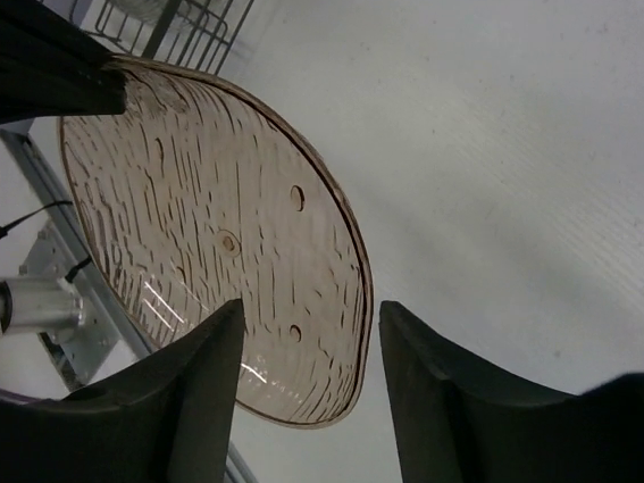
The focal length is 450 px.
<question>Estimate how far from the lens the spot at 569,376 is. (Unit: meters) Reply in plain English.</question>
<answer>About 0.284 meters from the camera.</answer>
<question>Answer this for the image: the spot at 364,48 closer to the camera than the spot at 504,39? True or false?</question>
<answer>False</answer>
<question>Between the spot at 486,44 and the spot at 193,297, what's the distance in meters? Reply in plain English.</question>
<answer>Best guess: 0.270 meters.</answer>
<question>Which is the closer of the two, the spot at 279,53 or the spot at 486,44? Reply in plain English.</question>
<answer>Looks like the spot at 486,44.</answer>
<question>The spot at 193,297 — depth in meters? Reply in plain English.</question>
<answer>Close to 0.196 meters.</answer>
<question>How far from the spot at 575,249 is the spot at 504,39 in meters? Reply in plain English.</question>
<answer>Just about 0.154 meters.</answer>
<question>please estimate depth for the spot at 575,249
(Unit: meters) Reply in plain English.</question>
<answer>I'd estimate 0.286 meters.</answer>
